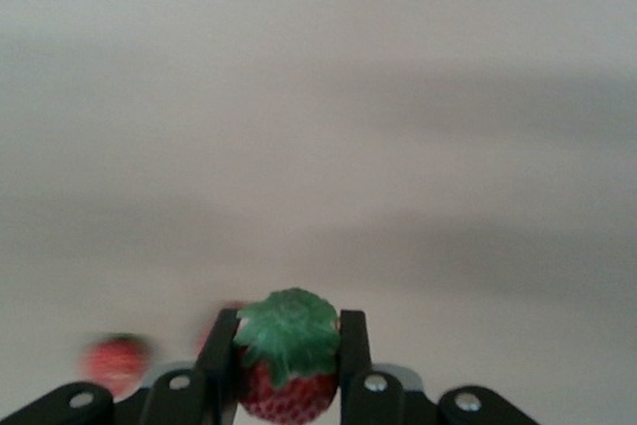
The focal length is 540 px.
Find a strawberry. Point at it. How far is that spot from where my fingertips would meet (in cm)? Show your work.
Where the fingertips would meet: at (294, 342), depth ~ 16.4 cm
Strawberry: at (287, 335), depth ~ 13.0 cm
Ahead = object depth - fingertip depth = 13.0 - 16.4 = -3.4 cm
Right of the fingertips ~ 0.1 cm
Down from the fingertips ~ -1.4 cm
Distance = sqrt(ahead**2 + right**2 + down**2) = sqrt((-3.4)**2 + 0.1**2 + (-1.4)**2) = 3.7 cm
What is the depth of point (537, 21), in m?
0.244
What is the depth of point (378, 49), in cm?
25.2
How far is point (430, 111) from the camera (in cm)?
25.8
